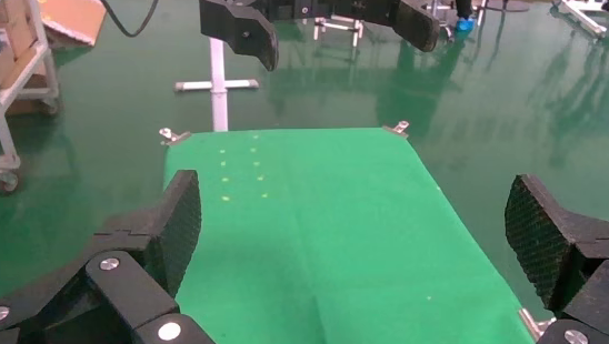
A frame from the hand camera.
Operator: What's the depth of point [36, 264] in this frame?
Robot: About 187.0 centimeters.
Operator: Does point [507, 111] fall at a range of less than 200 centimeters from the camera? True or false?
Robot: False.
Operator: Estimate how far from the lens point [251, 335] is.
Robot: The depth is 78.1 centimeters.
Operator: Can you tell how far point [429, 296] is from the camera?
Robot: Depth: 84.3 centimeters.
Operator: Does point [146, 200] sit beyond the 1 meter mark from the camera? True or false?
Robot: True.
